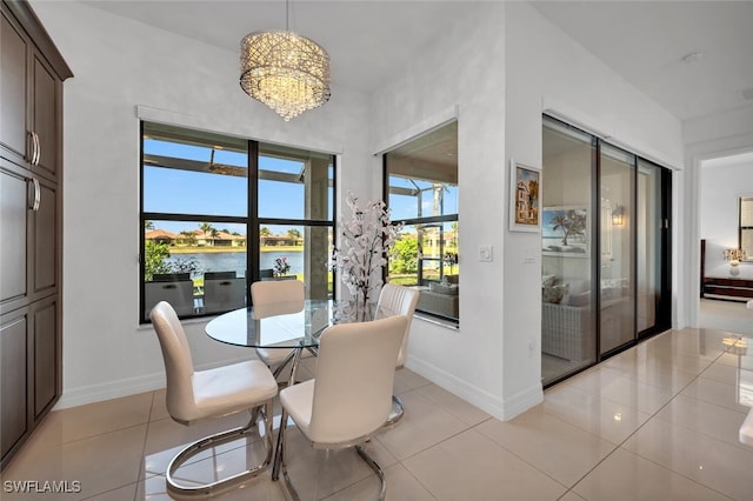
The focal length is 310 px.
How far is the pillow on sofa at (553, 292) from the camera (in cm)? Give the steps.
Edges: (542, 293), (568, 293)
True span ≈ 25.2 cm
Apparent span = 568 − 542 = 26 px
Depth = focal length × true span ÷ apparent span = 310 × 25.2 ÷ 26 = 300.5 cm
